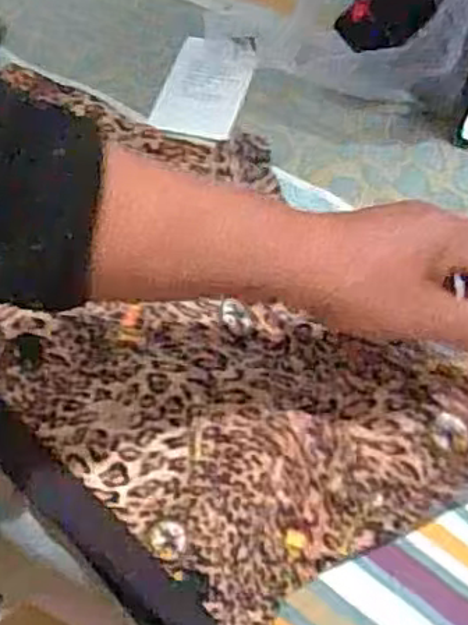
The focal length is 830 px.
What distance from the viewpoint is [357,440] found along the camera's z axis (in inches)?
18.69

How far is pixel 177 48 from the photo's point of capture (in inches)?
26.87

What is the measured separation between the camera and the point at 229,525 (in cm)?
46.6

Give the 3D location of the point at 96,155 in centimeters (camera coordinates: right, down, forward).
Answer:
(-5.5, -6.2, 32.7)

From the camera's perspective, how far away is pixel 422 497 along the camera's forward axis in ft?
1.504

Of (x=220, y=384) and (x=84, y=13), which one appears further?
(x=84, y=13)

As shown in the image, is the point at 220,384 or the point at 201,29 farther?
the point at 201,29

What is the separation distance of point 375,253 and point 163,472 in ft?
0.596

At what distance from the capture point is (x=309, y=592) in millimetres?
457

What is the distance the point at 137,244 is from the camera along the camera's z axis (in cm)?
34.6

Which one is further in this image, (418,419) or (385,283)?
(418,419)

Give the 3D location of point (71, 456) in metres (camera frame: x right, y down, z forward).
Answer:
(-0.094, 0.083, 0.486)

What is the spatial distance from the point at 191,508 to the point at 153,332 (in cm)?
11.3

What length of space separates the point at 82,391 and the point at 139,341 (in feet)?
0.152

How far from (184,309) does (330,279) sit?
0.539 feet

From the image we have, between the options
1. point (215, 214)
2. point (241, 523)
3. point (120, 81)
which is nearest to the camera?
point (215, 214)

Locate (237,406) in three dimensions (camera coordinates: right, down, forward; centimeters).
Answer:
(0.2, 5.4, 48.4)

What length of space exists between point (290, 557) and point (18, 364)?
0.202 meters

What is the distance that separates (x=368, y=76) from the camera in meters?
0.575

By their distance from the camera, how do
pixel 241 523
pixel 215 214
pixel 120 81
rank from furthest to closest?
pixel 120 81 > pixel 241 523 > pixel 215 214

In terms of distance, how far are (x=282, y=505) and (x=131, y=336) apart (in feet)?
0.464

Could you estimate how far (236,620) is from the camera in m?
0.450

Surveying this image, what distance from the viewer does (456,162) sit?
2.010ft
